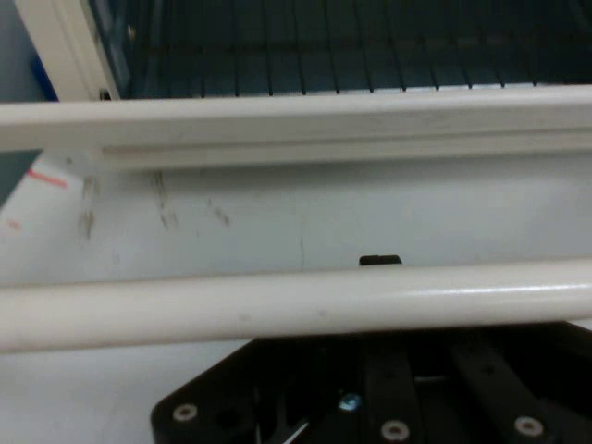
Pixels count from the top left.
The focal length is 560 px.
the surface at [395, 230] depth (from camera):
14.7 inches.
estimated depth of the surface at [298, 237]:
14.7 inches.
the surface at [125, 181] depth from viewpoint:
15.8 inches.
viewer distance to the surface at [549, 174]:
16.2 inches.
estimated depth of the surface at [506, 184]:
15.9 inches.
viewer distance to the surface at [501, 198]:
15.6 inches.
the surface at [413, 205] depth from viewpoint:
15.3 inches.
